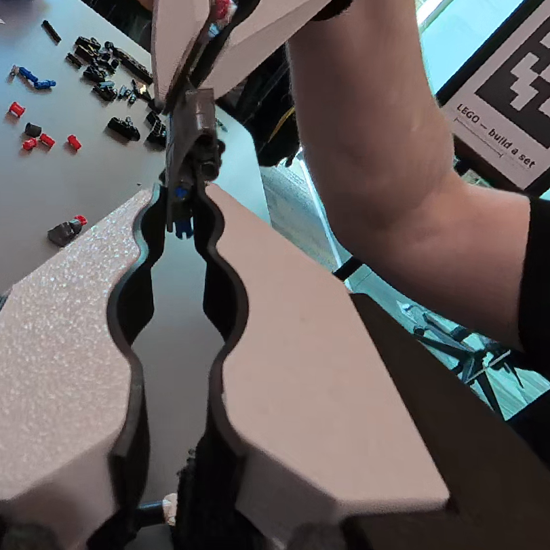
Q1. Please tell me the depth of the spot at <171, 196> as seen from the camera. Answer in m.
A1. About 0.134m from the camera.

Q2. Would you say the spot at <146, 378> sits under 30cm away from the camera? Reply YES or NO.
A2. YES.

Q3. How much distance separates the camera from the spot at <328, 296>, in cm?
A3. 9.8cm from the camera.

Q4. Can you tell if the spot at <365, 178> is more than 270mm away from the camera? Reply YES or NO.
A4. YES.

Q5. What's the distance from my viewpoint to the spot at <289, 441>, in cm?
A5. Somewhere near 7.2cm.

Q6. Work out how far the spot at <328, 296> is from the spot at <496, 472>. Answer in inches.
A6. About 1.4in.

